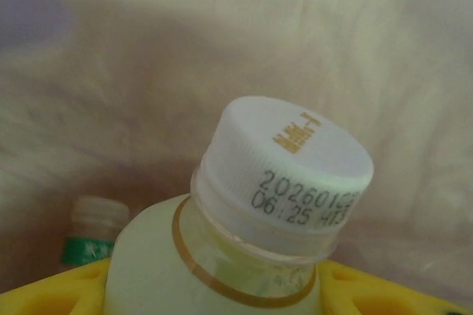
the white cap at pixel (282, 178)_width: 3.1 cm
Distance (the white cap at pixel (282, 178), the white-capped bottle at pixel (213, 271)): 2.4 cm
